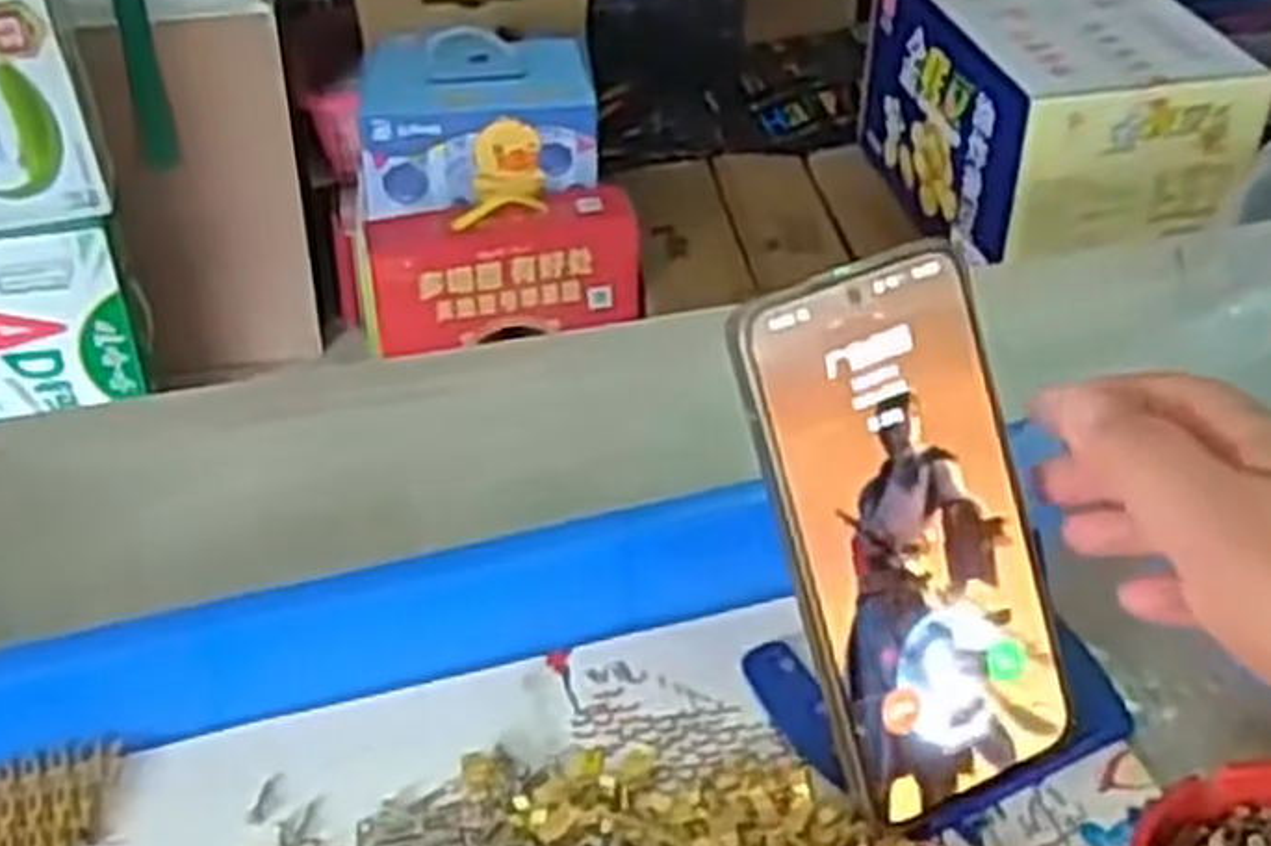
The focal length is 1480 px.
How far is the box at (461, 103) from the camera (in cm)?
169.7
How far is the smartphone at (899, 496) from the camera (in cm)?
41.9
